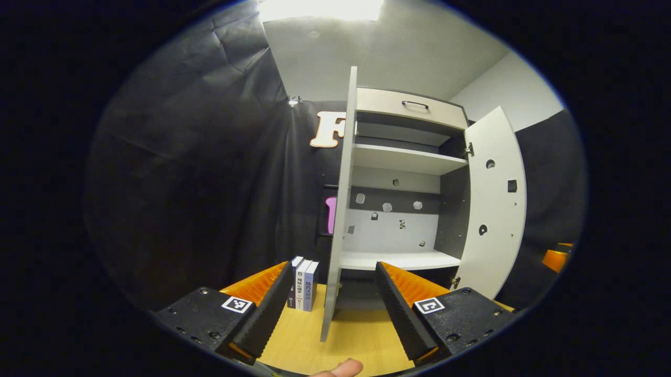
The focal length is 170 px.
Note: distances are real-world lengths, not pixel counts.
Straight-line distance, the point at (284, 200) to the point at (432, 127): 88.3 cm.
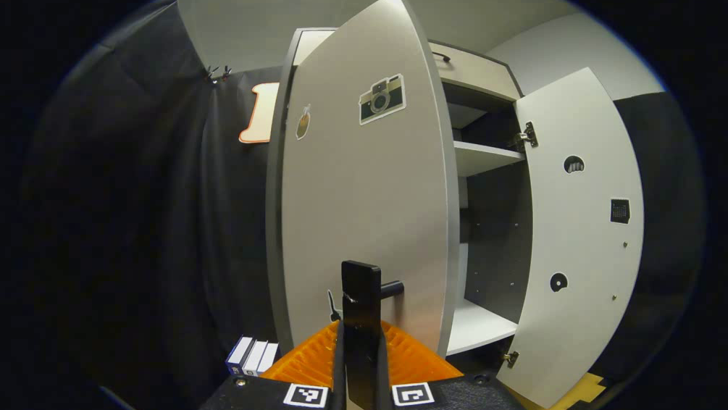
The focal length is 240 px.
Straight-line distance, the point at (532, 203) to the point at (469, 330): 35.2 cm.
